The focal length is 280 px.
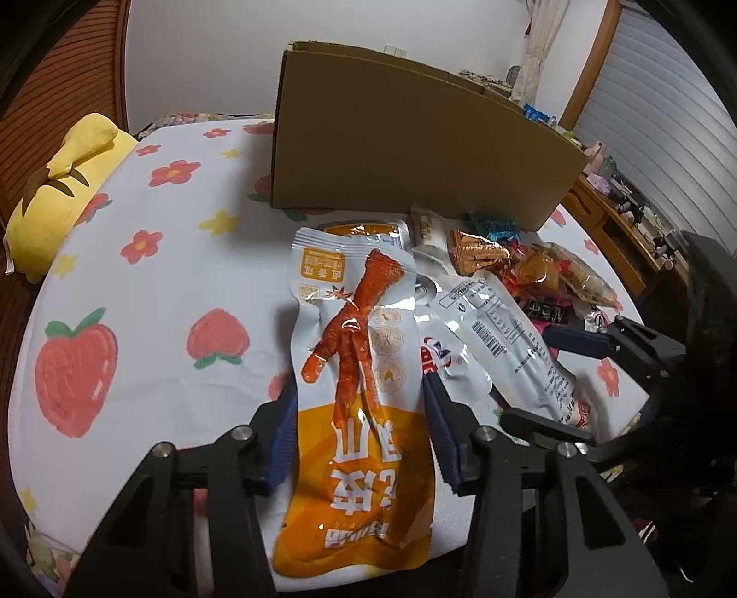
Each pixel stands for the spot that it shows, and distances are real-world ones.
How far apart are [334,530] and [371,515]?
16mm

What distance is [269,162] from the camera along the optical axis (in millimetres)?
247

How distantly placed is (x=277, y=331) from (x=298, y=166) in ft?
0.376

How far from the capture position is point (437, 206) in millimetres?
237

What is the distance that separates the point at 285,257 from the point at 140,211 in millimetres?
144

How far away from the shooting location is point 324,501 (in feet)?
0.296

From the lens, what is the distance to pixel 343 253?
14.2 centimetres

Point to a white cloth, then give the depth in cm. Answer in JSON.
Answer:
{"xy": [152, 295], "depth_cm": 13.6}

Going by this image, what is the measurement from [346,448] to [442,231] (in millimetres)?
176

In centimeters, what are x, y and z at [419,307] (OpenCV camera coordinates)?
(3.0, 0.1, 15.9)

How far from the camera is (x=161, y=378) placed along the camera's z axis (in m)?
0.112

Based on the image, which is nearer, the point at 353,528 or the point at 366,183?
the point at 353,528

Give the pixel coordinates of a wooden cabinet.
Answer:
(613, 239)

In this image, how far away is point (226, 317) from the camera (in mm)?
142

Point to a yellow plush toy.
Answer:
(65,184)

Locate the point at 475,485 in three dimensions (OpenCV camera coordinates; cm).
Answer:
(3.1, 5.1, 6.4)

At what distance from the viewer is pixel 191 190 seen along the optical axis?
0.648 feet

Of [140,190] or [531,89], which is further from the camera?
[531,89]

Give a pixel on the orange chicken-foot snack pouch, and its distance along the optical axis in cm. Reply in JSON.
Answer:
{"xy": [359, 368], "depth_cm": 11.8}

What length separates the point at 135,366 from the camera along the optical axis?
11.0 cm

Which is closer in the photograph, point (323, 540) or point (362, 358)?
point (323, 540)
